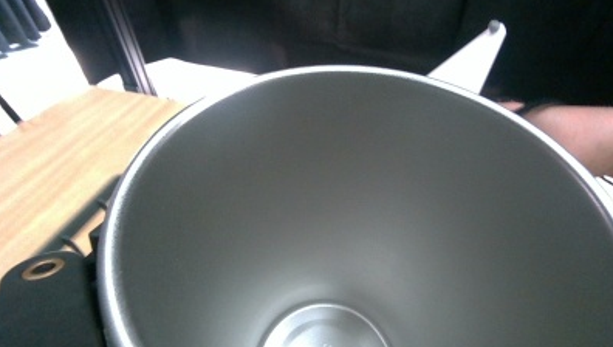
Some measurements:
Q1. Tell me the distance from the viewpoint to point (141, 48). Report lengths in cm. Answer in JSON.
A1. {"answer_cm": 128}

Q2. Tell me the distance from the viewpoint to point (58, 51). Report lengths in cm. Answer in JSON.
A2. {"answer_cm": 193}

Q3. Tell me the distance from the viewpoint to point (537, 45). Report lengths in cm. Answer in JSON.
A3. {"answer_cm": 102}

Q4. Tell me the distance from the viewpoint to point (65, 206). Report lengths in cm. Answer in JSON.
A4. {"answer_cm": 32}

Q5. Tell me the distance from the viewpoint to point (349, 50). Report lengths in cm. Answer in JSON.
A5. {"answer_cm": 118}

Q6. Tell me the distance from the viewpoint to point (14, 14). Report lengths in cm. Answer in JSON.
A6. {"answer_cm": 184}

